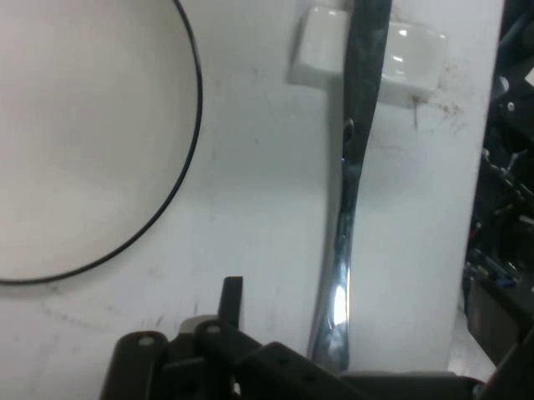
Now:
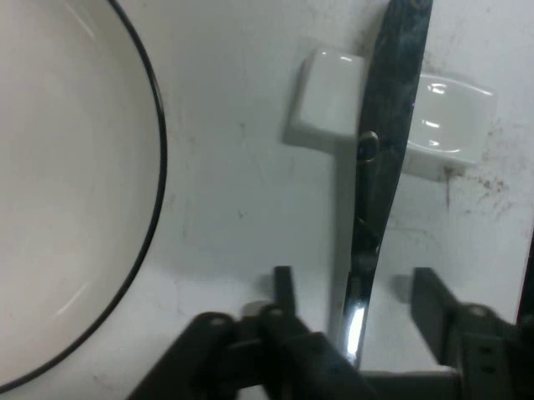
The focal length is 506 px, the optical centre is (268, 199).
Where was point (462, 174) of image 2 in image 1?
[426, 102]
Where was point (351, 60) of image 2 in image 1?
[336, 14]
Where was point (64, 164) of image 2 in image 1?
[120, 105]
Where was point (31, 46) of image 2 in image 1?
[91, 14]
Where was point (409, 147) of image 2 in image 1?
[383, 79]
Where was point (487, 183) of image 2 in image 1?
[445, 108]
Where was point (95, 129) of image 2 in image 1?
[143, 77]
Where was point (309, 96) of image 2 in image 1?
[306, 43]
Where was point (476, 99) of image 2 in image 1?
[432, 40]
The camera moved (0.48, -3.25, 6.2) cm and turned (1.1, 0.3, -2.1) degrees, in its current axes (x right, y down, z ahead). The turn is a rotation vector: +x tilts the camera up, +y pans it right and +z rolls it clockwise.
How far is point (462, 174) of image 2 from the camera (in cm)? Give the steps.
Same point in image 1: (426, 102)
Lens distortion: small
Corrected for the turn = (426, 102) rotated by (-1.1, -0.3, 2.1) degrees = (426, 118)
Shift in y = 118 - 174 = -56 px
Pixels from centre = 118 - 199 = -81 px
Depth = (focal length · move down - pixels from centre · move ahead) / shift = (506 · (-3.25) - (-81) · 6.2) / (-56) = (-1644.5 - (-502.2)) / (-56) = -1142.3 / (-56) = 20.4 cm
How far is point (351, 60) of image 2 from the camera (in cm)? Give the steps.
Same point in image 1: (336, 14)
Lens distortion: small
Corrected for the turn = (336, 14) rotated by (-1.1, -0.3, 2.1) degrees = (339, 28)
Shift in y = 28 - 60 = -32 px
Pixels from centre = 28 - 199 = -171 px
Depth = (focal length · move down - pixels from centre · move ahead) / shift = (506 · (-3.25) - (-171) · 6.2) / (-32) = (-1644.5 - (-1060.2)) / (-32) = -584.3 / (-32) = 18.3 cm
